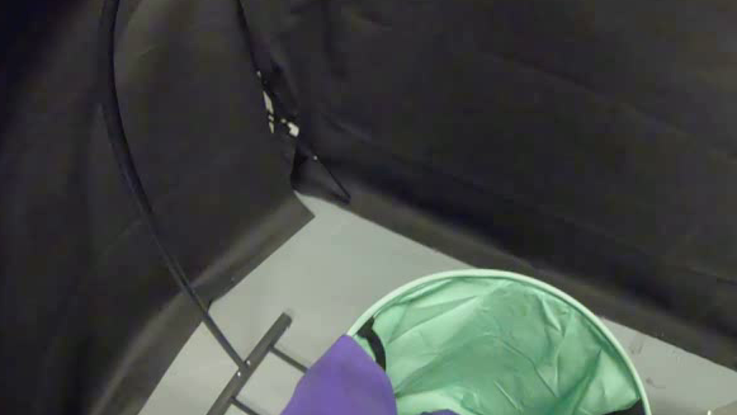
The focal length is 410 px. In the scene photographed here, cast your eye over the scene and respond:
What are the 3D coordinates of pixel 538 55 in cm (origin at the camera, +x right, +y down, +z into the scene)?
(24.3, -29.4, 58.5)

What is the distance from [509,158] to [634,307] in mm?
524

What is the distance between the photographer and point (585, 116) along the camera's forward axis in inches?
23.67

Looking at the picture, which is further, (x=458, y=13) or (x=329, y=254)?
(x=329, y=254)

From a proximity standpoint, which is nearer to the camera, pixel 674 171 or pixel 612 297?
pixel 674 171

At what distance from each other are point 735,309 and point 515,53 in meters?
0.816

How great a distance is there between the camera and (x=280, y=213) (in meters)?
0.946

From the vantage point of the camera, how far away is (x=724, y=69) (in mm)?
417

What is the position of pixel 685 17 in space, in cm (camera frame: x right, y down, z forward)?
(40.4, -36.3, 41.0)

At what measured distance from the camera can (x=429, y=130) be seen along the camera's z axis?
77.7 centimetres

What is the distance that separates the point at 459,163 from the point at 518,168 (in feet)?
0.384

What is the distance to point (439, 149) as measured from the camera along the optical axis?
79.2cm

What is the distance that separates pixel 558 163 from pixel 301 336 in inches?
24.14

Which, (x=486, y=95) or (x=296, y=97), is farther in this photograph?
(x=296, y=97)

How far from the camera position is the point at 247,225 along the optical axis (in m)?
0.886

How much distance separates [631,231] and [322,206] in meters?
0.717

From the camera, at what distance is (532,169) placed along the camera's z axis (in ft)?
2.351

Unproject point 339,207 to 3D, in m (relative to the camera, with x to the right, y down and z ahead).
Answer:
(-0.074, -0.002, 1.019)

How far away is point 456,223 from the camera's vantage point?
0.895 metres

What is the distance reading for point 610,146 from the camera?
1.988 ft

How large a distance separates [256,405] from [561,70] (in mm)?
829
